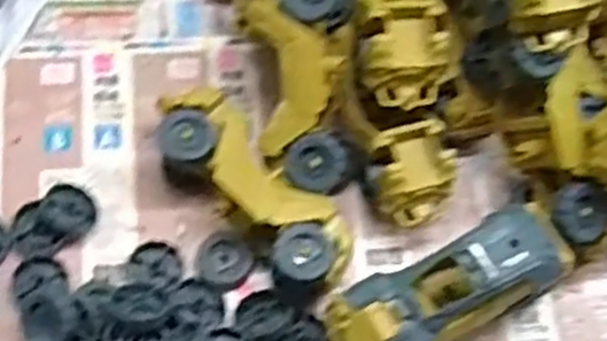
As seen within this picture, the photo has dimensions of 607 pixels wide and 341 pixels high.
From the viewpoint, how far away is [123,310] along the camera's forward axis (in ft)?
1.78

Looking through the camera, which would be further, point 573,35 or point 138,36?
point 138,36

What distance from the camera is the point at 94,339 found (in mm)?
542

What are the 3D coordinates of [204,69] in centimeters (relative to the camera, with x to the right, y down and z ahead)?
(-7.6, -7.8, 66.6)

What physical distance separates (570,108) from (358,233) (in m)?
0.16

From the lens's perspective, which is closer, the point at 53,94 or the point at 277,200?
the point at 277,200

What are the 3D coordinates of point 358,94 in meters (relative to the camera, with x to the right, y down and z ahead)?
(0.039, -0.054, 0.627)

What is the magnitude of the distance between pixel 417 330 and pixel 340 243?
73 millimetres

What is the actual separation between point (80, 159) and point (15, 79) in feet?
0.28

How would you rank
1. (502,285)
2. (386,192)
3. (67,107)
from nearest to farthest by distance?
(502,285) → (386,192) → (67,107)

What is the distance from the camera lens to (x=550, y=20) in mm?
549

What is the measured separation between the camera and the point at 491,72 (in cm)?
60.9

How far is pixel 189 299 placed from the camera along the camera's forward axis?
0.57 metres

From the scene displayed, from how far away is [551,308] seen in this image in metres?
0.61

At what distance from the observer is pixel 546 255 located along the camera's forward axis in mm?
545

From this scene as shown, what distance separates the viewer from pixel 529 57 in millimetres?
553

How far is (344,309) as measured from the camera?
0.54 metres

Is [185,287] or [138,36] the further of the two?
[138,36]

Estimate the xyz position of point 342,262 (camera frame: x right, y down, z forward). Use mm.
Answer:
(25, 59, 557)

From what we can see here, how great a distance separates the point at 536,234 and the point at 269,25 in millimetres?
220

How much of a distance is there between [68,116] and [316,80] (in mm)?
196

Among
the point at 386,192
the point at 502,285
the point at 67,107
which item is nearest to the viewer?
the point at 502,285

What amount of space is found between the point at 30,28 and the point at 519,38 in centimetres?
36.6
